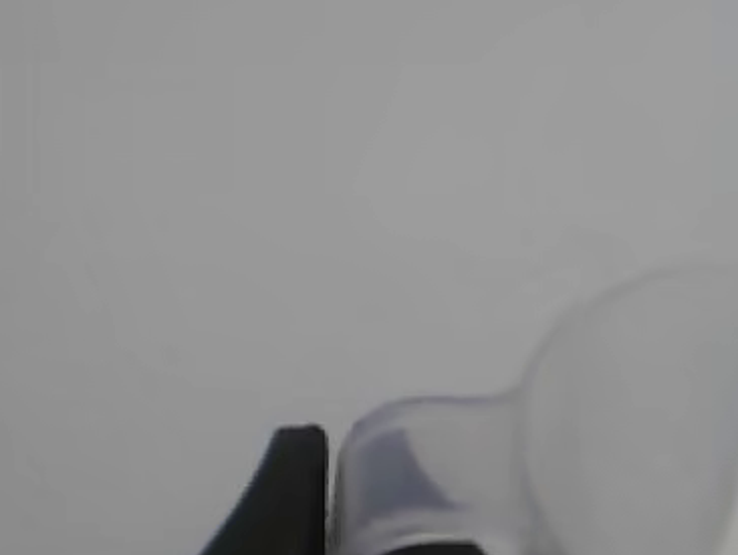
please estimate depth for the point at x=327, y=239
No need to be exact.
The camera is 17 in from the point at x=327, y=239.

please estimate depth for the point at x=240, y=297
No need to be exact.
The camera is 17 in from the point at x=240, y=297.

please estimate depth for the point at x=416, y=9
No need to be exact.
The camera is 17 in from the point at x=416, y=9.

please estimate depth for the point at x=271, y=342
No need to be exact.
The camera is 17 in from the point at x=271, y=342.

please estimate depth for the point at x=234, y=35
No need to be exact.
The camera is 16 in from the point at x=234, y=35.

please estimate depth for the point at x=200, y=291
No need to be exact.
The camera is 16 in from the point at x=200, y=291.

